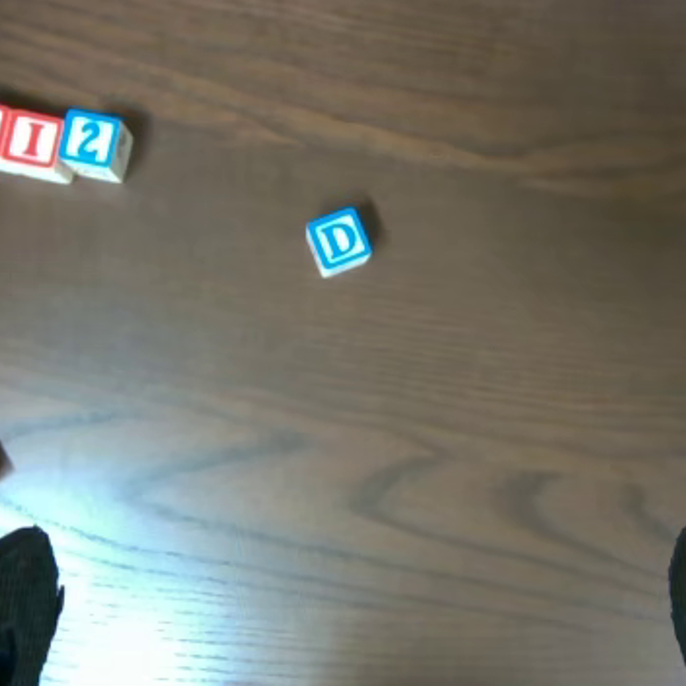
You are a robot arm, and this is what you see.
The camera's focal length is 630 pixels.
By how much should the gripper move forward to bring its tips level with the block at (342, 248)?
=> 28.3 cm
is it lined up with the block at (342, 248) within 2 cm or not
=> no
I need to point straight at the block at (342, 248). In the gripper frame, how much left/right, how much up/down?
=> left: 0.9 cm; down: 3.0 cm
